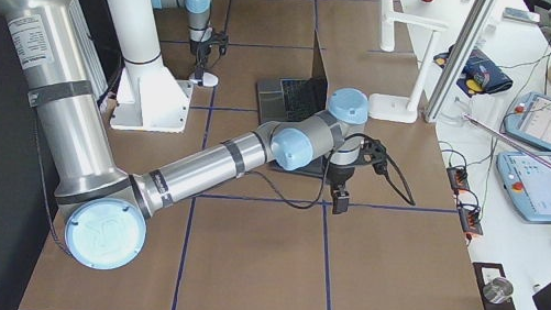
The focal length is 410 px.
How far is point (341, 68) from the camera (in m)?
1.627
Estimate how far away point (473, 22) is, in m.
1.141
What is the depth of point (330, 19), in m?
1.839
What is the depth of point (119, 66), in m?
1.363
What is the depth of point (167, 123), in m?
1.412
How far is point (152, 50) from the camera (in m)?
1.254
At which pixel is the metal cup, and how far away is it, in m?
(499, 289), 1.088 m
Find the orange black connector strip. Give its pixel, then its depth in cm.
(471, 218), 128.4 cm
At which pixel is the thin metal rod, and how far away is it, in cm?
(510, 140), 151.5 cm
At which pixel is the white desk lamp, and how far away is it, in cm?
(383, 108), 145.0 cm
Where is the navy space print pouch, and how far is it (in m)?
(477, 76), 1.728 m
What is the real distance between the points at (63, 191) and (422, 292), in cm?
90.4
